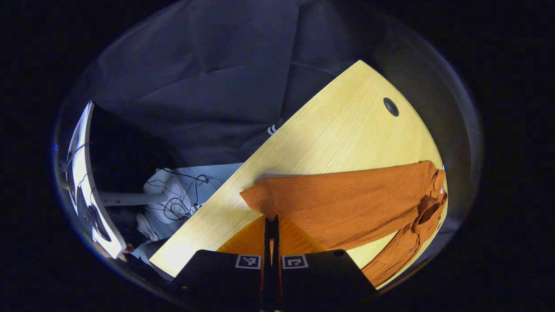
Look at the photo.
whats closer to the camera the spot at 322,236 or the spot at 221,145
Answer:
The spot at 322,236 is closer to the camera.
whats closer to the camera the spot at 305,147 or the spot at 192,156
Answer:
The spot at 305,147 is closer to the camera.
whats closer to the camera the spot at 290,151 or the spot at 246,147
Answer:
The spot at 290,151 is closer to the camera.
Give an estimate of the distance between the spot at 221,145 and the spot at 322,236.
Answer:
The distance is about 79.6 centimeters.
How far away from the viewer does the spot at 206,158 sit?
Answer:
86.7 centimeters from the camera.
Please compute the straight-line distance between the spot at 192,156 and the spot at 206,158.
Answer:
Straight line: 10.2 centimeters.
